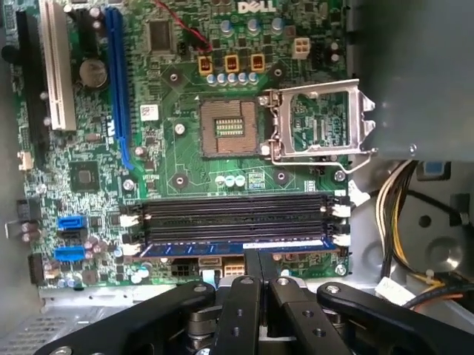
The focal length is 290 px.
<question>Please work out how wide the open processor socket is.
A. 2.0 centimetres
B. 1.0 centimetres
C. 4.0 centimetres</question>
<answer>C.</answer>
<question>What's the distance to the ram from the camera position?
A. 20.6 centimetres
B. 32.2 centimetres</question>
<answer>A.</answer>
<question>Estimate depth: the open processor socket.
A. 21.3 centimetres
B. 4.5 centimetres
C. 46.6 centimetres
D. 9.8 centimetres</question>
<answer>A.</answer>
